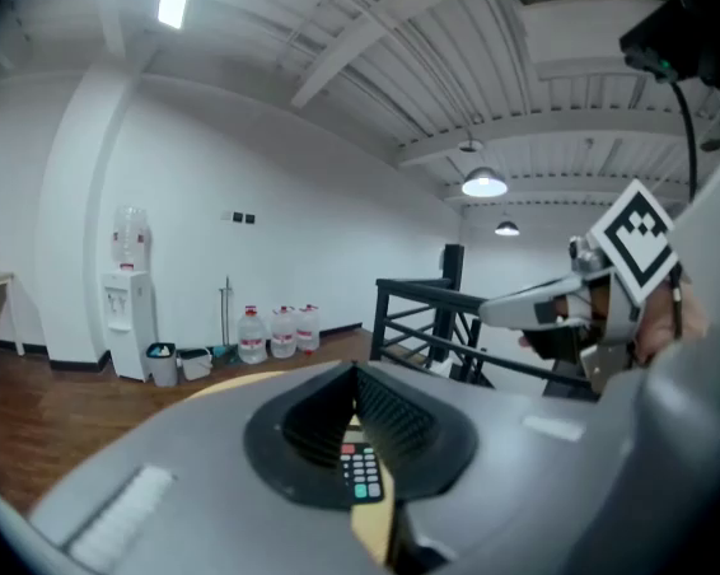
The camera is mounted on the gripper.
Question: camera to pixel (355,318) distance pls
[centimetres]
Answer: 272.0 centimetres

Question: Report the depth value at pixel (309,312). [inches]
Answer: 78.6 inches

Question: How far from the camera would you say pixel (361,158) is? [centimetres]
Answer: 222.5 centimetres

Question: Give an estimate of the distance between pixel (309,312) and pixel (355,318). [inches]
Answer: 34.7 inches

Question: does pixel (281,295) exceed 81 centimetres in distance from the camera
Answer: yep

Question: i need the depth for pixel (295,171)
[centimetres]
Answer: 170.3 centimetres

